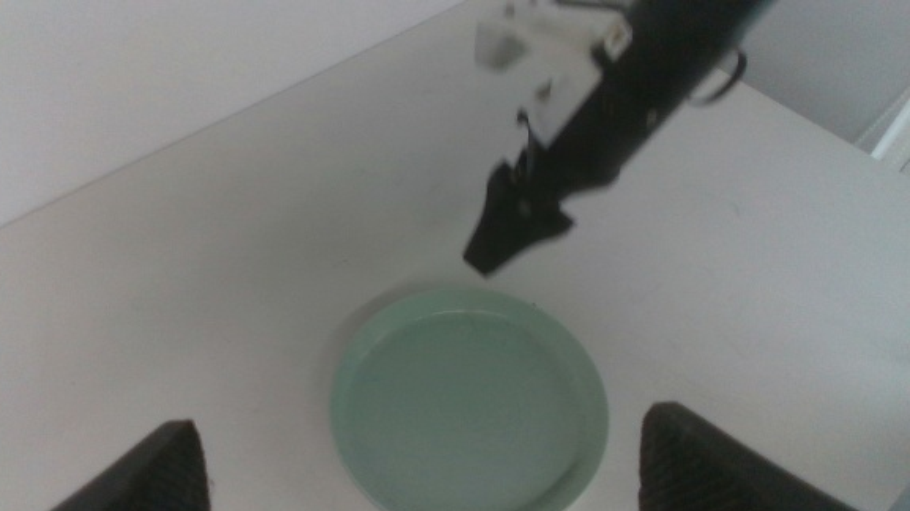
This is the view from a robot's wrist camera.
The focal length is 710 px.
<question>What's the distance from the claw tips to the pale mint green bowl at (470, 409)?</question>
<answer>406 mm</answer>
